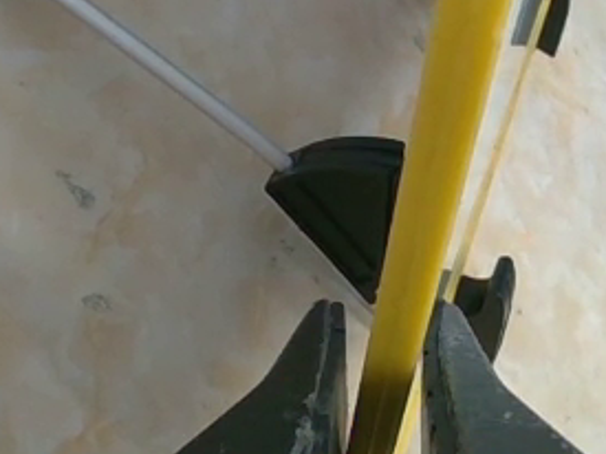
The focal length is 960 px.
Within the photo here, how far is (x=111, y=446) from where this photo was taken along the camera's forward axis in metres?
0.19

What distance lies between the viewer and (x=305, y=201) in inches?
9.19

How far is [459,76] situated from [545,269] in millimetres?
246

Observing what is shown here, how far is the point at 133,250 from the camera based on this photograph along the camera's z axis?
21.5cm

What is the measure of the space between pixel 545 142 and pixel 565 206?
2.7 cm

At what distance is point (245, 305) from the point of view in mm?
230

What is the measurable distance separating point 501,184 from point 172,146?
5.31 inches

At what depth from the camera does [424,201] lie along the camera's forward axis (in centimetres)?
9.8

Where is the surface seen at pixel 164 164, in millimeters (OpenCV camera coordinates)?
(-33, -15, 231)

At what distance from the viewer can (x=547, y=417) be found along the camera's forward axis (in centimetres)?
28.9

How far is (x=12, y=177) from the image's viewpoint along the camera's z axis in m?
0.20

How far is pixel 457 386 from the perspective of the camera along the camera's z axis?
0.11m

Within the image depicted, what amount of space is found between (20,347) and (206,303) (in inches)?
1.84

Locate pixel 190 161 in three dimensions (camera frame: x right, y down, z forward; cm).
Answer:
(-2.7, -1.6, 23.6)

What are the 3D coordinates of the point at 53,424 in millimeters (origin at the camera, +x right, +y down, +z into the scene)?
(-47, 38, 188)

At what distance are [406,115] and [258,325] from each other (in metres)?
0.10

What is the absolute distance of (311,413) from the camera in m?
0.10

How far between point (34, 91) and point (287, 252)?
0.07 m
